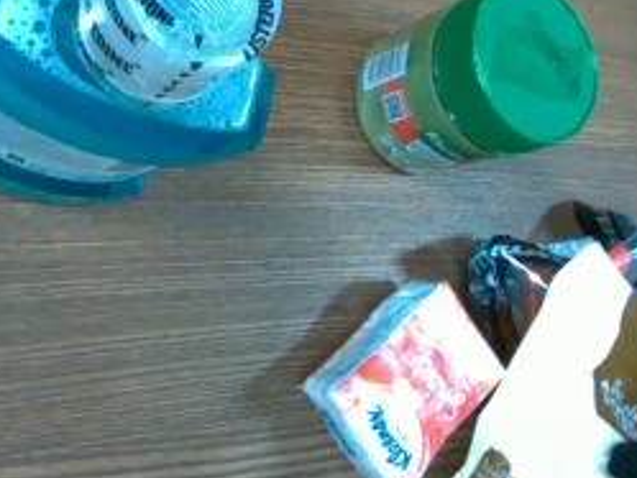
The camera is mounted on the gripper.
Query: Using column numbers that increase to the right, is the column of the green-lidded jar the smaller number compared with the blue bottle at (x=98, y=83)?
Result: No.
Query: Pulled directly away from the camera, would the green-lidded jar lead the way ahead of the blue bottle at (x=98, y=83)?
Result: Yes.
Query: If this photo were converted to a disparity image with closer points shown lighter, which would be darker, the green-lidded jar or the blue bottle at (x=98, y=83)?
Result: The green-lidded jar.
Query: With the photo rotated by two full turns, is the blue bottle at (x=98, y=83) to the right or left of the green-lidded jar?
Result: Left.
